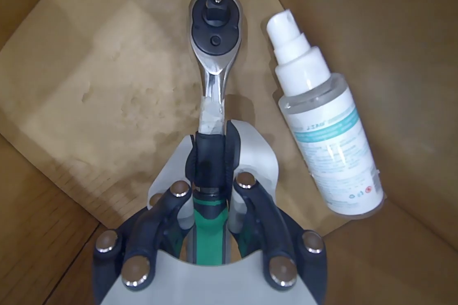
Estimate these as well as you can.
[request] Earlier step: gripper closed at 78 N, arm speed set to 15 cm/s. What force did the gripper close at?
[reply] The gripper closed at 78 N.
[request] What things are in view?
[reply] In view are a ratchet, a small spray bottle, a gripper and a brown cardboard-like surface.
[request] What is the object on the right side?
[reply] It is a clear spray bottle with a white cap and a printed label.
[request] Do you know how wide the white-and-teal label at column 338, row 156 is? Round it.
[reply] ~4 centimetres.
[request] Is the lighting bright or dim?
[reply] The lighting is fairly dim, though the main objects are still easy to make out.
